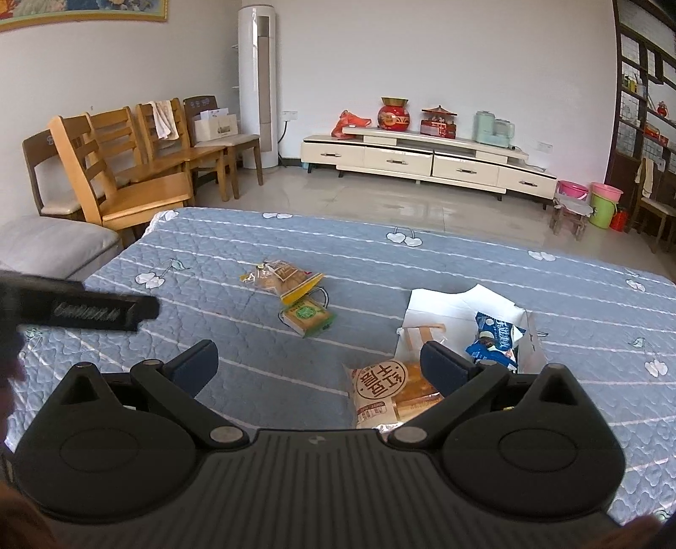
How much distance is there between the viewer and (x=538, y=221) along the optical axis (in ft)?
6.404

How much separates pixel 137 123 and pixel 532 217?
2876mm

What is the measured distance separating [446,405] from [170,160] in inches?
77.31

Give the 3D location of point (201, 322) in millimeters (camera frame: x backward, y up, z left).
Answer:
(-379, -65, 156)

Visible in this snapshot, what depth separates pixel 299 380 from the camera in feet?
1.010

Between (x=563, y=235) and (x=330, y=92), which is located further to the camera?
(x=330, y=92)

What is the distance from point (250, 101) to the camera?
2.373 meters

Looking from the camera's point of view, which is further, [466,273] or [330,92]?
[330,92]

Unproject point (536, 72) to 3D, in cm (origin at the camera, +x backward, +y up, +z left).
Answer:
(-175.3, 163.2, -174.6)

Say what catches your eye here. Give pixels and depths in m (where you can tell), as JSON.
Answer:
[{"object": "white open paper bag", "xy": [444, 308]}, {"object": "blue-and-white snack packet", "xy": [497, 338]}, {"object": "round brown printed label", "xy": [382, 392]}, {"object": "long cream low cabinet", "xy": [422, 160], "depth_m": 2.321}, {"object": "bench stand light wooden chairs", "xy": [126, 178], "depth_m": 1.316}, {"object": "tall white standing air conditioner", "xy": [257, 85], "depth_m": 2.292}]

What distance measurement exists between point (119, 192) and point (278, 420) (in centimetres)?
127.1

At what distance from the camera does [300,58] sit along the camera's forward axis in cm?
232.3

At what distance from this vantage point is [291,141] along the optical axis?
109.20 inches

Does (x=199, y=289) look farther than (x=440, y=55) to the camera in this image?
No

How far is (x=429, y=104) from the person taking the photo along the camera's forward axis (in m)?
2.246

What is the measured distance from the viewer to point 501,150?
2.087 m

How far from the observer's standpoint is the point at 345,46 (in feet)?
7.113

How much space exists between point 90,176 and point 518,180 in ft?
9.130
